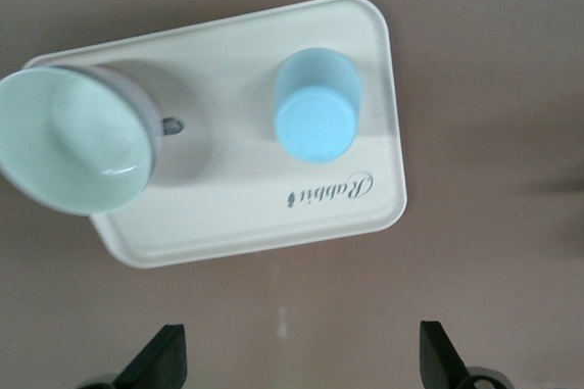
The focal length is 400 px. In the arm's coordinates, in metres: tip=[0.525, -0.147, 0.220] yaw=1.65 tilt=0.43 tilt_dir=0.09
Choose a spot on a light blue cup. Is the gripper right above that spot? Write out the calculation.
Light blue cup: at (318, 117)
Going straight down, the gripper lands at: (316, 128)
Gap right in the picture ≈ 0.004 m
Gap up in the picture ≈ 0.043 m
Picture right, in the arm's axes = (cos(yaw), sin(yaw)) = (cos(1.65), sin(1.65)) = (-0.079, 0.997)
Picture up, in the arm's axes = (-sin(yaw), cos(yaw)) = (-0.997, -0.079)
Move = gap right × picture right + gap up × picture up = 0.004 × (-0.079, 0.997) + 0.043 × (-0.997, -0.079) = (-0.043, 0.001) m
New position = tip + move = (0.525, -0.147) + (-0.043, 0.001) = (0.482, -0.146) m
Distance to move = √((-0.043)² + 0.001²) = 0.043 m
Lined up (within 0.02 m)? 0.043 ≥ 0.02, so no
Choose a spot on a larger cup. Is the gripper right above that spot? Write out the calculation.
Larger cup: at (77, 141)
Going straight down, the gripper lands at: (316, 128)
Gap right in the picture ≈ -0.208 m
Gap up in the picture ≈ 0.000 m
Picture right, in the arm's axes = (cos(yaw), sin(yaw)) = (cos(1.65), sin(1.65)) = (-0.079, 0.997)
Picture up, in the arm's axes = (-sin(yaw), cos(yaw)) = (-0.997, -0.079)
Move = gap right × picture right + gap up × picture up = -0.208 × (-0.079, 0.997) + 0.000 × (-0.997, -0.079) = (0.016, -0.207) m
New position = tip + move = (0.525, -0.147) + (0.016, -0.207) = (0.541, -0.354) m
Distance to move = √(0.016² + (-0.207)²) = 0.208 m
Lined up (within 0.02 m)? 0.208 ≥ 0.02, so no
